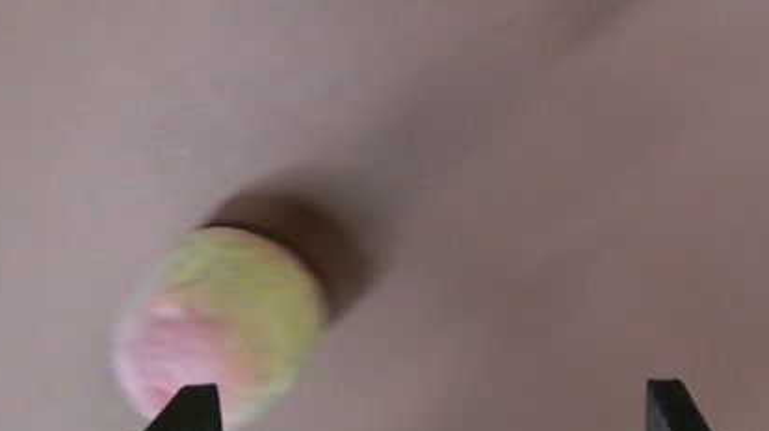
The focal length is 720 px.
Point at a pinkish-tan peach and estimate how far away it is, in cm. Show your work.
Pixel: (218, 329)
Endpoints: (139, 411), (294, 256)
Size in the image = √((294 − 139)² + (411 − 256)²) = 219 px
Real size ≈ 7.8 cm
Depth = focal length × real size ÷ size in the image = 720 × 7.8 ÷ 219 = 25.6 cm
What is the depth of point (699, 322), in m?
0.29
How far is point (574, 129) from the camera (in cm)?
26.5
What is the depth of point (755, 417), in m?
0.31
